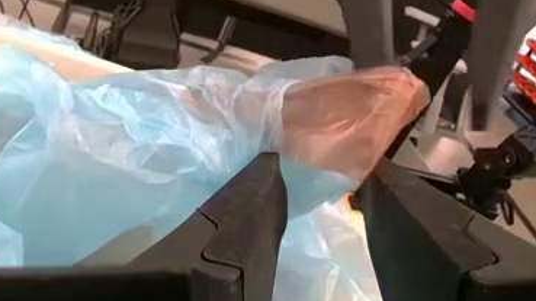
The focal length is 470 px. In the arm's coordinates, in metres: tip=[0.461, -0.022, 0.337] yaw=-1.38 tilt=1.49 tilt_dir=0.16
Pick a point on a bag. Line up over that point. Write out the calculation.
Bag: pixel (317, 125)
Going straight down, the gripper lands at: (329, 177)
Error right in the image ~ -0.008 m
Error up in the image ~ 0.002 m
Image right, in the arm's axes = (cos(yaw), sin(yaw)) = (cos(-1.38), sin(-1.38)) = (0.190, -0.982)
Image up, in the arm's axes = (-sin(yaw), cos(yaw)) = (0.982, 0.190)
Move = error right * image right + error up * image up = -0.008 * (0.190, -0.982) + 0.002 * (0.982, 0.190) = (0.000, 0.008) m
New position = tip + move = (0.461, -0.022) + (0.000, 0.008) = (0.461, -0.014) m
Distance to move = sqrt(0.000**2 + 0.008**2) = 0.008 m
Lined up before the move (within 0.02 m)? 0.008 < 0.02, so yes
